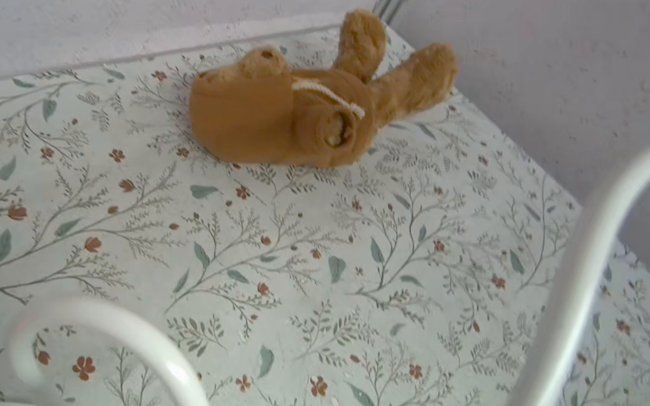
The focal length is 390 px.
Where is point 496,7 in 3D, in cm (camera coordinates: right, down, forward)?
(25.9, -29.4, 76.8)

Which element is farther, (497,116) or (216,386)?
(497,116)

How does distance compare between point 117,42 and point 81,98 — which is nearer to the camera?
point 81,98

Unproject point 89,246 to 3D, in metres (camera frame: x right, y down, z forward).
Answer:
(-0.205, 0.035, 0.302)

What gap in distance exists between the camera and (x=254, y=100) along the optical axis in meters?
0.382

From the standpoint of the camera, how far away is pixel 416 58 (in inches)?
19.75

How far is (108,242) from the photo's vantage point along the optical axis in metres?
0.312

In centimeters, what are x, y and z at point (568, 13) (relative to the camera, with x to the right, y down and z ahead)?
(33.3, -25.2, 71.6)

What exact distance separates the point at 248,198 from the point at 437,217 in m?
0.236

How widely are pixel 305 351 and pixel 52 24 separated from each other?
42.5cm

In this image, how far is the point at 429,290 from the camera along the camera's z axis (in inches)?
17.65

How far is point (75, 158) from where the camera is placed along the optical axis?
13.57 inches

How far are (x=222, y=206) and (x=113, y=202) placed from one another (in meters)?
0.109

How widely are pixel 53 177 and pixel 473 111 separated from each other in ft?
2.015

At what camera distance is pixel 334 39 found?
0.700 m

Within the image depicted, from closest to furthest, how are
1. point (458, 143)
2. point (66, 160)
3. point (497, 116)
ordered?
point (66, 160) → point (458, 143) → point (497, 116)

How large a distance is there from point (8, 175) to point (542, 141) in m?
0.793

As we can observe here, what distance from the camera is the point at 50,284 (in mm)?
269

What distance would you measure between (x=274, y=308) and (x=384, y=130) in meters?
0.318

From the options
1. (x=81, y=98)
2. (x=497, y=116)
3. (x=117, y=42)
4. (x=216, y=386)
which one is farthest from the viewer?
(x=497, y=116)

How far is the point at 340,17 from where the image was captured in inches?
30.10

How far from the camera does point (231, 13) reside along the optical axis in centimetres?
58.7

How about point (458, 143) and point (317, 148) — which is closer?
point (317, 148)
